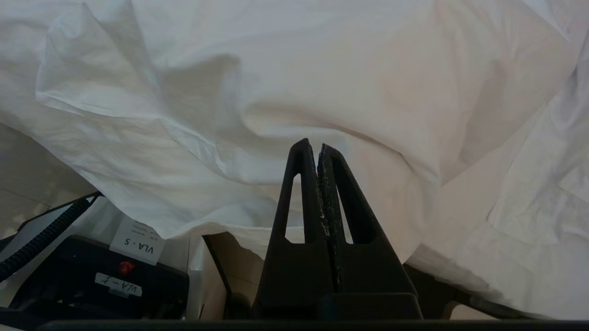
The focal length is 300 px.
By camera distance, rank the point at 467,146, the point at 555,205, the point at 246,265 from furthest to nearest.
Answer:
the point at 246,265 → the point at 555,205 → the point at 467,146

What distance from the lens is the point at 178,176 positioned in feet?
1.232

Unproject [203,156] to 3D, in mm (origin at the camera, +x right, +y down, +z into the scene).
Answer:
(-101, -10, 321)

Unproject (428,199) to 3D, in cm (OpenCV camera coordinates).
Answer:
(9.6, 2.4, 21.6)

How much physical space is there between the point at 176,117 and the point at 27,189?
0.850 metres

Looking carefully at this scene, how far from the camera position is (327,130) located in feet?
0.654

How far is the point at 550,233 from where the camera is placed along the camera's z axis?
45.2 centimetres

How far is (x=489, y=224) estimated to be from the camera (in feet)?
1.452

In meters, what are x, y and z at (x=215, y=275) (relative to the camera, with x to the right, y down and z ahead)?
(-0.198, 0.266, 0.721)

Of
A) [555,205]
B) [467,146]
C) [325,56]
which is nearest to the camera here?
[325,56]

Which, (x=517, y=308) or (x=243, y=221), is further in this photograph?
(x=517, y=308)

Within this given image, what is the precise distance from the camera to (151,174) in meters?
0.384

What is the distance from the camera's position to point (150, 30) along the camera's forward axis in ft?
0.834

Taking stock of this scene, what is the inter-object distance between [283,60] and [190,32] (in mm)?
95

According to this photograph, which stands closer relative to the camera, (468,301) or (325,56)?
(325,56)

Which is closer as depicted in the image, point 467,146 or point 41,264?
point 467,146

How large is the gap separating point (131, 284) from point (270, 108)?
640 millimetres

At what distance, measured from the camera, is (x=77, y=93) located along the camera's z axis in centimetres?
32.8

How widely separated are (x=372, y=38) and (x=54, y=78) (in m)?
0.337

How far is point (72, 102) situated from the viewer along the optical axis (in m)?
0.335

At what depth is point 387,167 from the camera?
199 millimetres

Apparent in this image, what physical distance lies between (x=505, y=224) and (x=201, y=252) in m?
0.594

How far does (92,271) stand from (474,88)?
0.769 meters
